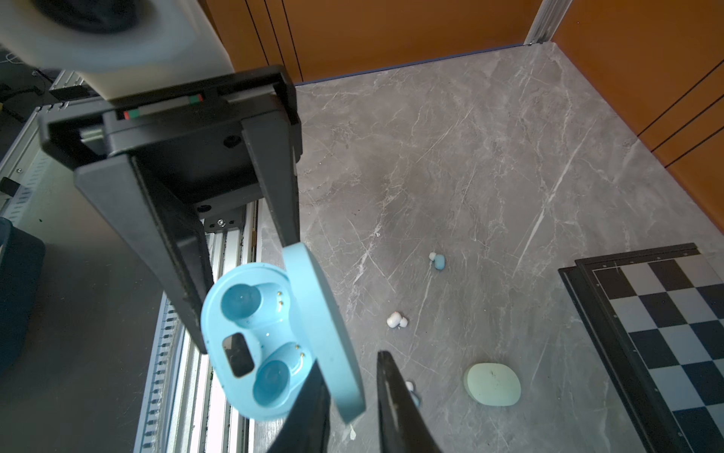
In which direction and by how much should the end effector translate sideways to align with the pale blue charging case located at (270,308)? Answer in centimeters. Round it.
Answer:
About 3 cm to the left.
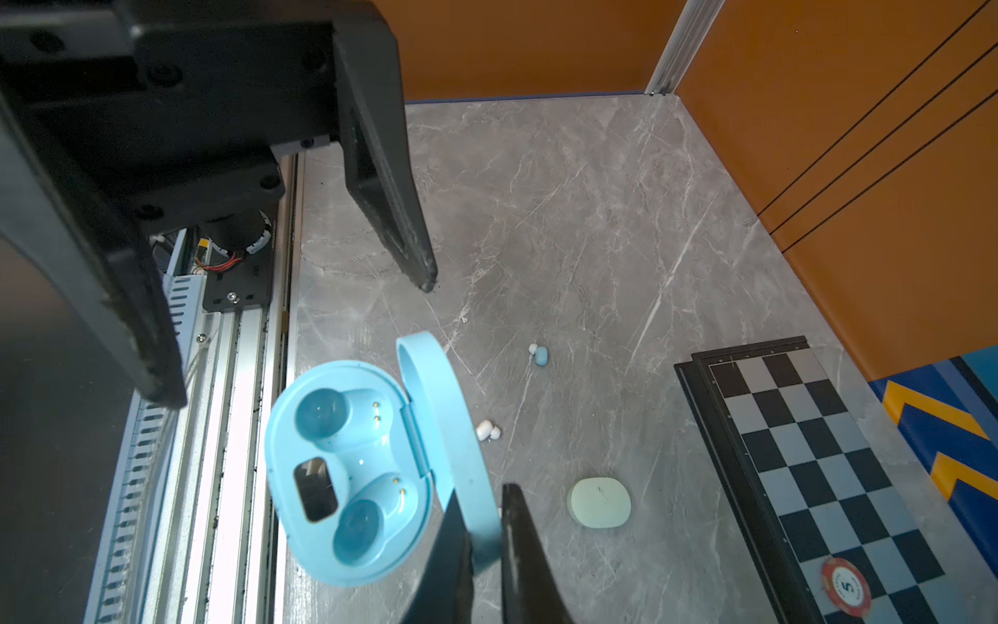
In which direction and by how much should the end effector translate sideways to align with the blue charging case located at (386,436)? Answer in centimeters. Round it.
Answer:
About 3 cm to the left.
